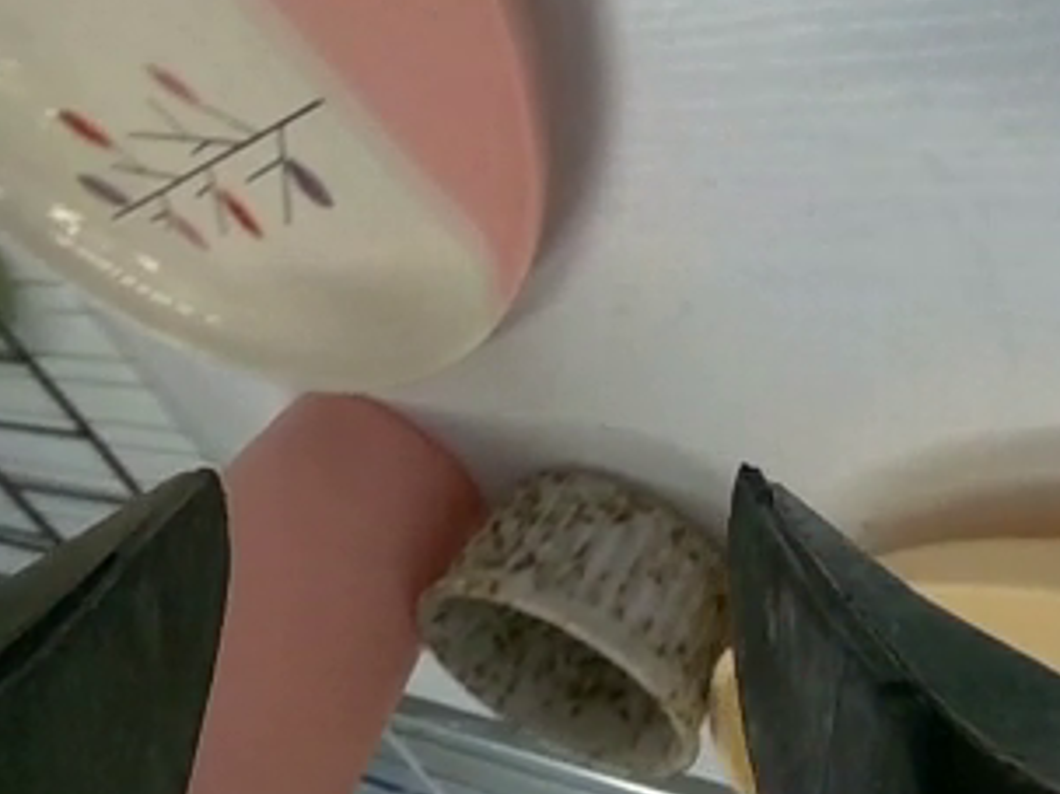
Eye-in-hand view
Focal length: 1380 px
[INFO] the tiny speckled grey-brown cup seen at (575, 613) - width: 2.3 in
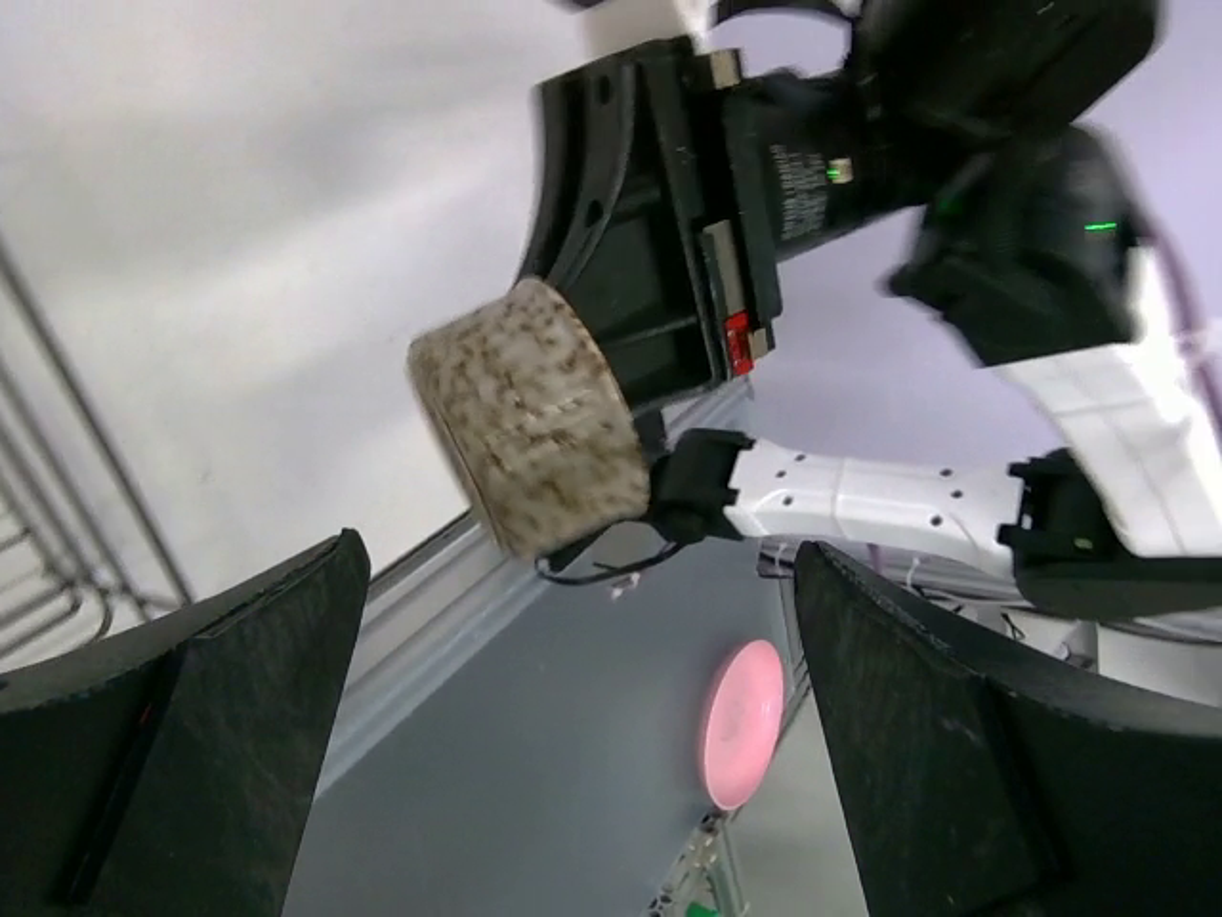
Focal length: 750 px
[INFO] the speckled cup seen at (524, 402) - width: 1.8 in
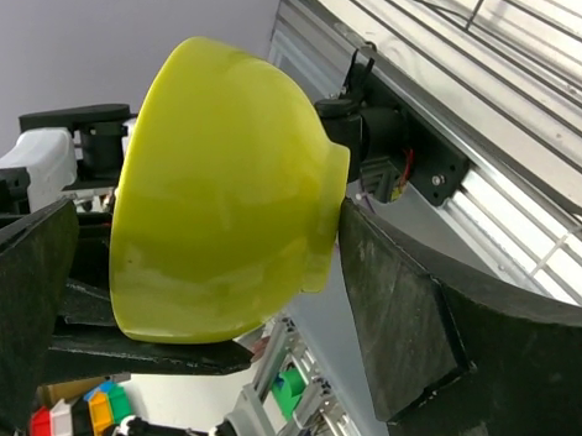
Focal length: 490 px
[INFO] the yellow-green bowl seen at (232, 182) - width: 2.6 in
